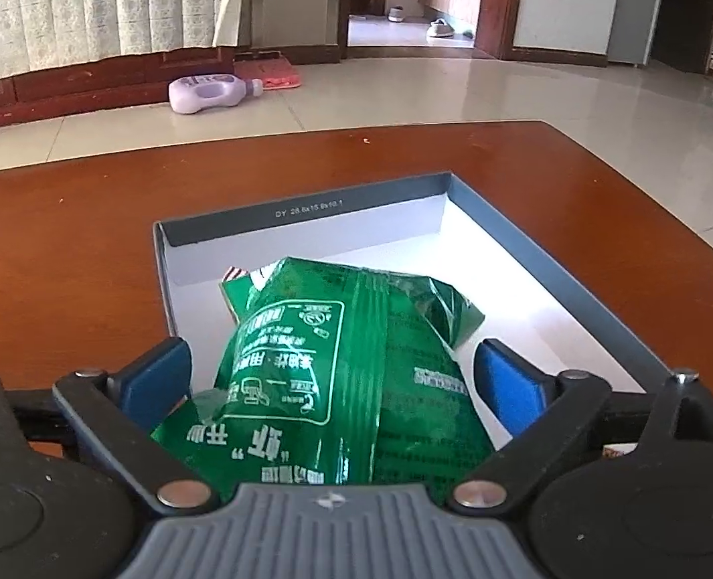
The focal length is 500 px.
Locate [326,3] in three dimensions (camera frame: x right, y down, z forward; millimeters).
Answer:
(-123, -1246, 1932)

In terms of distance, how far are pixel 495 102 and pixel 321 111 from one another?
76.1 cm

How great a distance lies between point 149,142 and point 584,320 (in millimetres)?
1448

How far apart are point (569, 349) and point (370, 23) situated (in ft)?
10.623

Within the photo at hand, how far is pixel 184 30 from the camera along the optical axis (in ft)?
4.825

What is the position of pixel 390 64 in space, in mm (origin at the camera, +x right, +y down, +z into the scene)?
(168, -1044, 2171)

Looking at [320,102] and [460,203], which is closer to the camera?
[460,203]

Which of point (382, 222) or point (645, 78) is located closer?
point (382, 222)

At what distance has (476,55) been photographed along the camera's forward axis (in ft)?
8.161

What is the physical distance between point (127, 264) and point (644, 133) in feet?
7.183

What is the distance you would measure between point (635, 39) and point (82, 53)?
10.823ft

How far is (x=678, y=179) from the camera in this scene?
152.5 centimetres

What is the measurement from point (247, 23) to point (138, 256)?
1967mm

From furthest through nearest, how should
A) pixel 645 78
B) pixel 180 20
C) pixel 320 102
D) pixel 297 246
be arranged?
pixel 645 78
pixel 320 102
pixel 180 20
pixel 297 246

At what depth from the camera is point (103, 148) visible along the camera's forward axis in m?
1.335

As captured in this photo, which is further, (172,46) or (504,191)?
(172,46)

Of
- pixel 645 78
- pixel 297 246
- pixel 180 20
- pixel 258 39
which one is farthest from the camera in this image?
pixel 645 78

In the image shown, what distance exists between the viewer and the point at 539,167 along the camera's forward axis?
15.74 inches

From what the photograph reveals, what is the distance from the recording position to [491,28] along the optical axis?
242.3 centimetres

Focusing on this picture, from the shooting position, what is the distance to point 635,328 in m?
0.257

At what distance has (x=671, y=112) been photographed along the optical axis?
7.188ft

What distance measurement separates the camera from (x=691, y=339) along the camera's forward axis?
9.94 inches

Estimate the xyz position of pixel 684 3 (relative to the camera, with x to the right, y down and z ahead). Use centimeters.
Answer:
(285.5, -230.3, 304.4)
